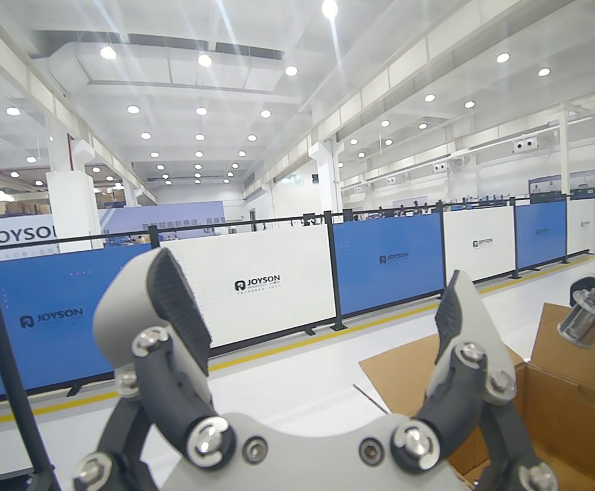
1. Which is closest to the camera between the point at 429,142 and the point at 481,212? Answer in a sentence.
That's the point at 481,212.
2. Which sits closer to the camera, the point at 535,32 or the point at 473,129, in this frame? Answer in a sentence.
The point at 535,32 is nearer.
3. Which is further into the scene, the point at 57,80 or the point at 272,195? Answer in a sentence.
The point at 272,195 is farther.
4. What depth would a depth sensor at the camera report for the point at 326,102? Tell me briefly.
Maybe 7.45 meters.
